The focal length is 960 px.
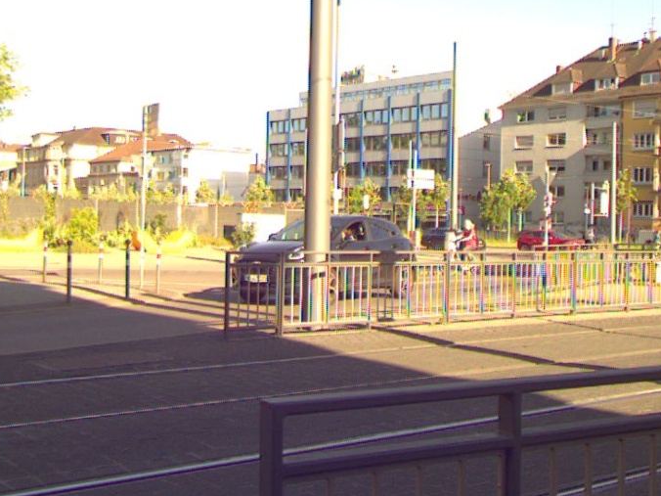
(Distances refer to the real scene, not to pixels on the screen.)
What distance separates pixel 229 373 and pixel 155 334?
7.58 ft

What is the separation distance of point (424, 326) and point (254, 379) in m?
4.46

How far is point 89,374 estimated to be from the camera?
8.08 metres

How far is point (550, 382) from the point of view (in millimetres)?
8414

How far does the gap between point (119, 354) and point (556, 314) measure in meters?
7.13

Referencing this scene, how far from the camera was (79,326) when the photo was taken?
467 inches

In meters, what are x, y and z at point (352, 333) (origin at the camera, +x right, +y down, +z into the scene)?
(0.24, 0.94, 11.21)

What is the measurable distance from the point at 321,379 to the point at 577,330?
5.36 m

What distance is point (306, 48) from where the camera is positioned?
1196 cm

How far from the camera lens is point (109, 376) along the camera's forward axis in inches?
313

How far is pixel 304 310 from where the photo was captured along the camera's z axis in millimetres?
11980

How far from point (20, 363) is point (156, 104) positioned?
11.8 metres

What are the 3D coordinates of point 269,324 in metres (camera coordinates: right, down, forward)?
(-0.76, 0.87, 11.56)

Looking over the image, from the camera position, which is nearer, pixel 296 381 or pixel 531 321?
pixel 296 381

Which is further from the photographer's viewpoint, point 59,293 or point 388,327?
point 59,293

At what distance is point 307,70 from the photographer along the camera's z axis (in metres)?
12.0

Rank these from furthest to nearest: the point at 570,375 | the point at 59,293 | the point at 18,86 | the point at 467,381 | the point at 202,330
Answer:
the point at 18,86 → the point at 59,293 → the point at 202,330 → the point at 570,375 → the point at 467,381

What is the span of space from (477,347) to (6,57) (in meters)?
52.6

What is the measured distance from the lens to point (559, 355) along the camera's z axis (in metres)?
10.1

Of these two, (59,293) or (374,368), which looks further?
(59,293)

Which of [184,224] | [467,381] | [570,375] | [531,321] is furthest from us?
[184,224]

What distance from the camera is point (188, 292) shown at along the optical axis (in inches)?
686

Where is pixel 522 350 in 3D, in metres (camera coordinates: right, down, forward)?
(2.01, 1.04, 10.45)
